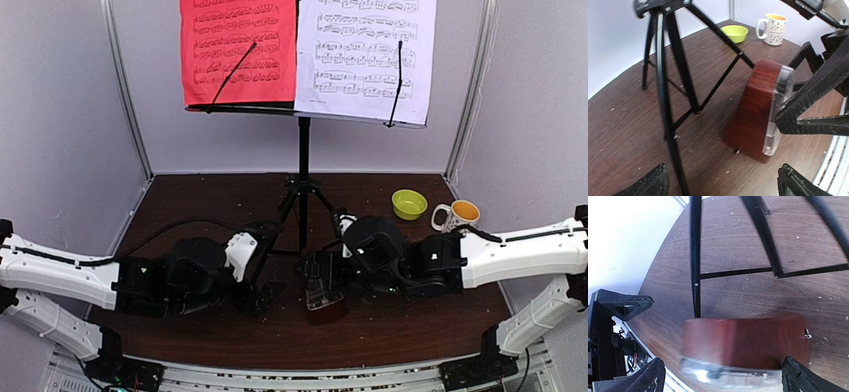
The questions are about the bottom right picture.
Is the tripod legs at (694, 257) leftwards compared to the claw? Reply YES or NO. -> YES.
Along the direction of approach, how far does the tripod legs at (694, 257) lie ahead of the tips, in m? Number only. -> 0.097
